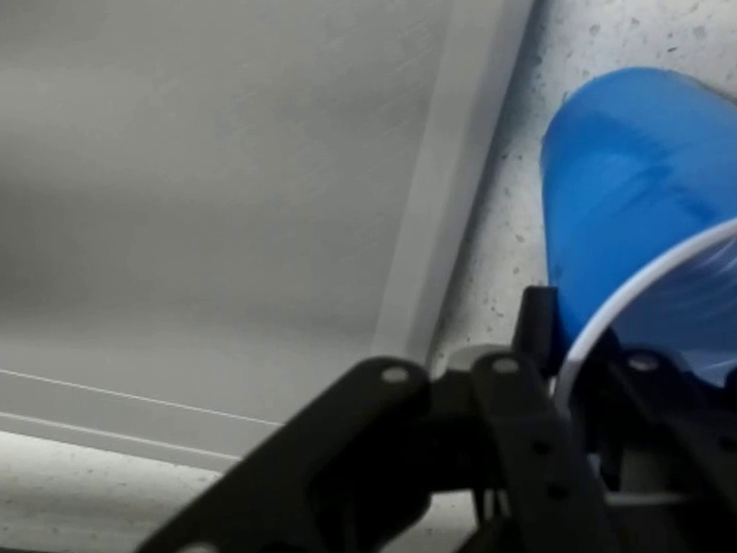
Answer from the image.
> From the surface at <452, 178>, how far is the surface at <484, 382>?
Roughly 4.7 inches.
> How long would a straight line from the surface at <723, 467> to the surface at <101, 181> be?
Around 9.0 inches.
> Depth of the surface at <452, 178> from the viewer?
The surface at <452, 178> sits about 9.0 inches away.
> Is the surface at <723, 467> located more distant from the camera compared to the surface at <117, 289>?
No
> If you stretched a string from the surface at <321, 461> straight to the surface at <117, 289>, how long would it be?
I get 8.3 inches.
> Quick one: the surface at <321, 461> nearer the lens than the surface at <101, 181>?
Yes
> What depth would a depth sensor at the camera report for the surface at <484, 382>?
Depth: 4.8 inches.
